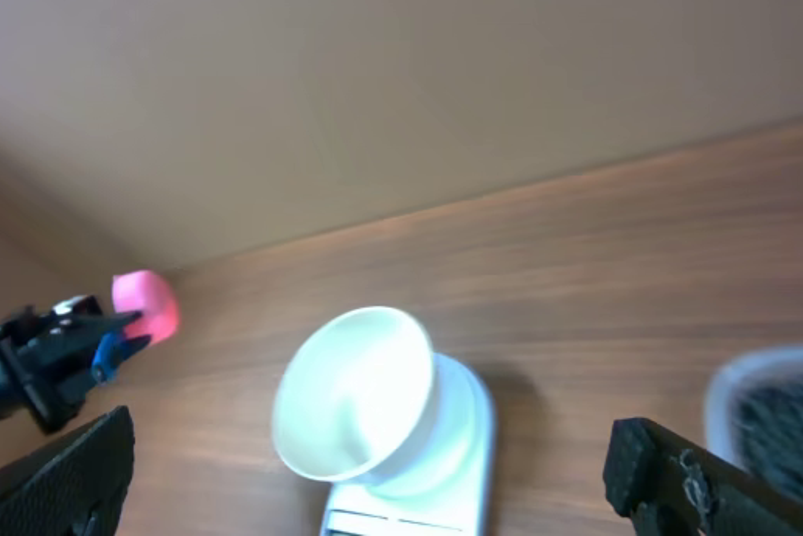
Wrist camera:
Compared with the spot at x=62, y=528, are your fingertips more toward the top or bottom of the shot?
top
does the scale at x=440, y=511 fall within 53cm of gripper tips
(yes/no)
yes
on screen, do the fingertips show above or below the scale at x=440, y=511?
above
